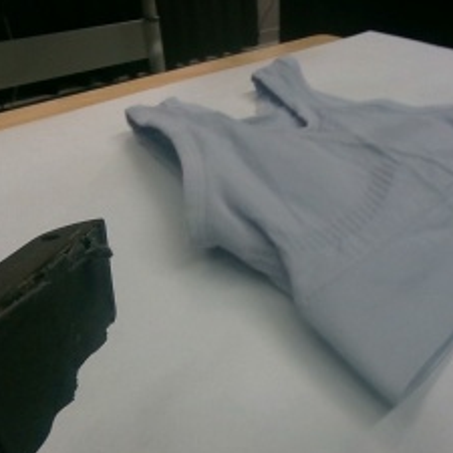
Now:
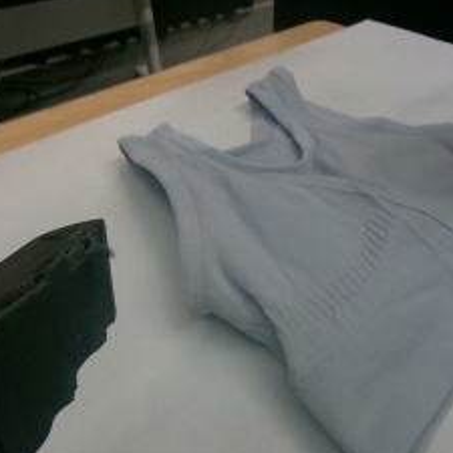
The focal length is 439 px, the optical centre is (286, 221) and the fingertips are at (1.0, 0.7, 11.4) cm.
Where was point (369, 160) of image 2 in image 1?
[373, 130]
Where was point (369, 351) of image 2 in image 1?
[376, 277]
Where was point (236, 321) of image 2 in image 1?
[240, 250]
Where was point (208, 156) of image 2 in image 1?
[214, 115]
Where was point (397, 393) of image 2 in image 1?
[406, 316]
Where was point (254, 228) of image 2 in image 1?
[259, 169]
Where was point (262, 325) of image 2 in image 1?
[266, 252]
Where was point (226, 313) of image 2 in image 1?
[230, 243]
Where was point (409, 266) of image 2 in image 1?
[416, 207]
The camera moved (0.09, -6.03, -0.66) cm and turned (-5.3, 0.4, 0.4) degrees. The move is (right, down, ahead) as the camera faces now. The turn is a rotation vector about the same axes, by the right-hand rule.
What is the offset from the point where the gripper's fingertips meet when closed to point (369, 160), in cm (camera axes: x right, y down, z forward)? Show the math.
Match in image 1: (373, 130)
Lens distortion: small
With the camera's turn undone = (373, 130) rotated by (5.3, -0.4, -0.4) degrees = (371, 86)
Disparity in y = 86 - 160 = -74 px
Pixels from centre = 86 - 221 = -135 px
Depth = (focal length * move down - pixels from centre * move ahead) / disparity = (439 * (-6.03) - (-135) * (-0.66)) / (-74) = (-2647.17 - 89.1) / (-74) = -2736.27 / (-74) = 37.0 cm
Right of the camera = (x - centre x) * depth / focal length = (369 - 286) * 37.0 / 439 = 7.0 cm
Down from the camera = (y - centre y) * depth / focal length = (160 - 221) * 37.0 / 439 = -5.1 cm
From the fingertips = (right, down, depth) - fingertips = (7.0, -5.1, 37.0) - (1.0, 0.7, 11.4) = (6.0, -5.8, 25.6) cm
If I closed now, would that point be between the fingertips? no
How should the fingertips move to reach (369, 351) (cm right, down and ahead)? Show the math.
Match in image 1: (376, 277)
Lens distortion: small
With the camera's turn undone = (376, 277) rotated by (5.3, -0.4, -0.4) degrees = (372, 235)
Disparity in y = 235 - 351 = -116 px
Pixels from centre = 235 - 221 = 14 px
Depth = (focal length * move down - pixels from centre * move ahead) / disparity = (439 * (-6.03) - 14 * (-0.66)) / (-116) = (-2647.17 - (-9.24)) / (-116) = -2637.93 / (-116) = 22.7 cm
Right of the camera = (x - centre x) * depth / focal length = (369 - 286) * 22.7 / 439 = 4.3 cm
Down from the camera = (y - centre y) * depth / focal length = (351 - 221) * 22.7 / 439 = 6.7 cm
From the fingertips = (right, down, depth) - fingertips = (4.3, 6.7, 22.7) - (1.0, 0.7, 11.4) = (3.3, 6.0, 11.3) cm
If I closed now, would that point be between the fingertips? no
